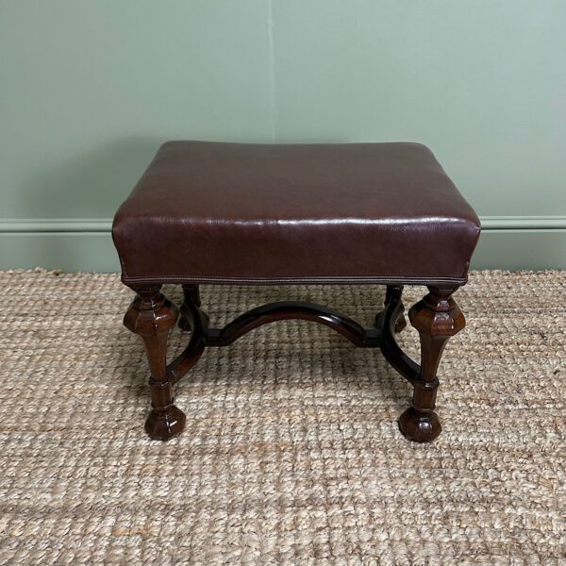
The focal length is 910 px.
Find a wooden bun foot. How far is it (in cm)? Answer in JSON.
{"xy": [420, 425], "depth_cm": 163.2}
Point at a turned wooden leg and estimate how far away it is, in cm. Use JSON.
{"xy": [433, 343], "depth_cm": 156.5}
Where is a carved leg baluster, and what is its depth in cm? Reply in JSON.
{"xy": [154, 340], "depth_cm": 156.3}
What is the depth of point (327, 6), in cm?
186.7
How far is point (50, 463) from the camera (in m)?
1.600
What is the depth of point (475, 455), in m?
1.613
